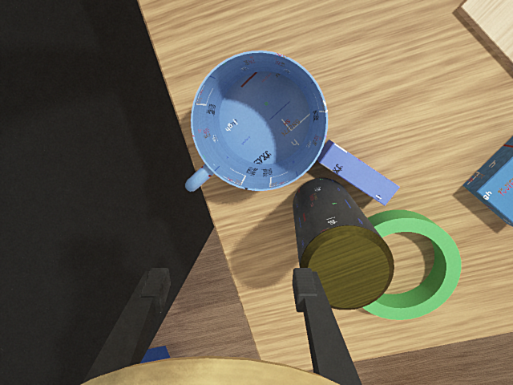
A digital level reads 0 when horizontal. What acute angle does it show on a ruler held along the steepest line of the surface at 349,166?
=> 0 deg
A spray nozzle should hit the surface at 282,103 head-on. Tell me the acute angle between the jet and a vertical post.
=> 0 deg
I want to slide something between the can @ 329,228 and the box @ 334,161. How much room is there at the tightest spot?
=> 0.7 cm
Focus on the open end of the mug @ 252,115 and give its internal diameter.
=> 8.9 cm
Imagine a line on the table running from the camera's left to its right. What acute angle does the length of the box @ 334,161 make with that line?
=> 33 deg
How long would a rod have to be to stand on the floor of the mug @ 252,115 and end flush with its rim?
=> 7.8 cm
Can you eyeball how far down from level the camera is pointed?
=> 75 deg
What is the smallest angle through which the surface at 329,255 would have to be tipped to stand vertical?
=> 90 deg
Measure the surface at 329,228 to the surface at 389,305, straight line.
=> 17.6 cm
